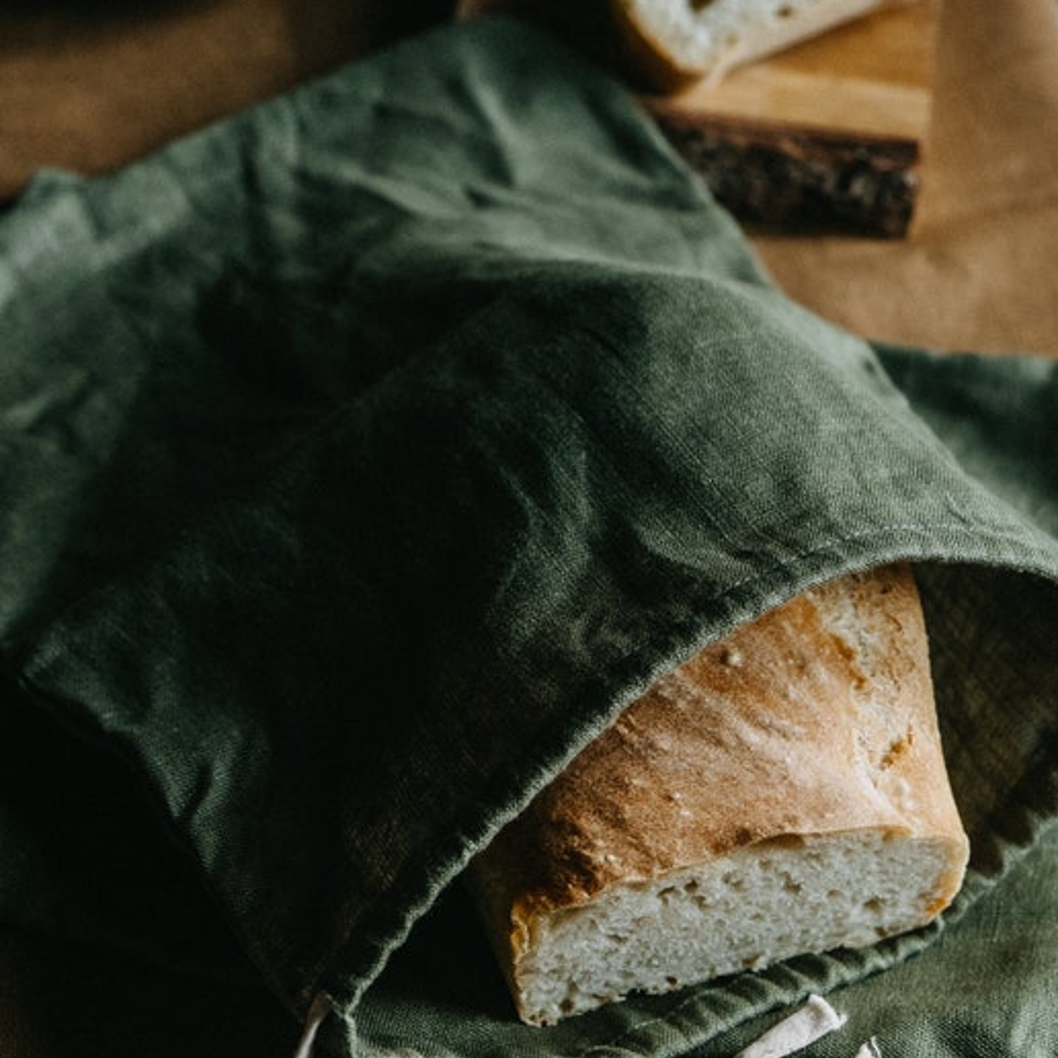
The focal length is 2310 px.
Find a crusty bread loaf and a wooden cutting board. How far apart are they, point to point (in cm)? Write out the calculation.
Crusty bread loaf: pixel (739, 812), depth ≈ 58.6 cm
Wooden cutting board: pixel (790, 115), depth ≈ 85.0 cm
Gap in the image plane ≈ 23.3 cm
Depth gap = 85.0 − 58.6 = 26.4 cm
Distance = √(gap in the image plane² + depth gap²) = √(23.3² + 26.4²) = 35.2 cm
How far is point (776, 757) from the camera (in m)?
0.59
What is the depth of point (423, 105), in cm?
85.6
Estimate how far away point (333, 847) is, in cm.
59.7
